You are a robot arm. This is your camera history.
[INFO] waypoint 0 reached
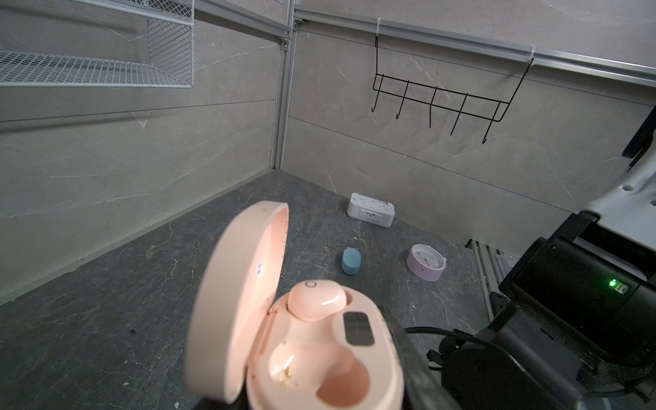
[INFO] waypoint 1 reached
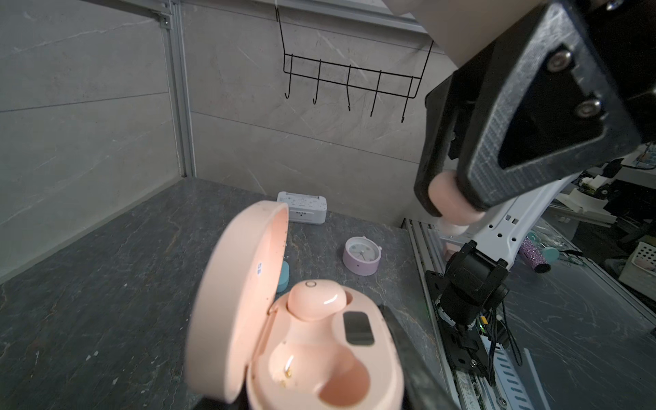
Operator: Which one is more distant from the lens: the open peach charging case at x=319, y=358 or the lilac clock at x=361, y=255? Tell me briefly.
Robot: That's the lilac clock.
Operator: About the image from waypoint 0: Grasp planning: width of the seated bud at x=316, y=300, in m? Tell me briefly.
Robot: The seated bud at x=316, y=300: about 0.014 metres.
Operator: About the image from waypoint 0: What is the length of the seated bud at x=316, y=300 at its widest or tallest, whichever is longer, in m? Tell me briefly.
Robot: It comes to about 0.021 metres.
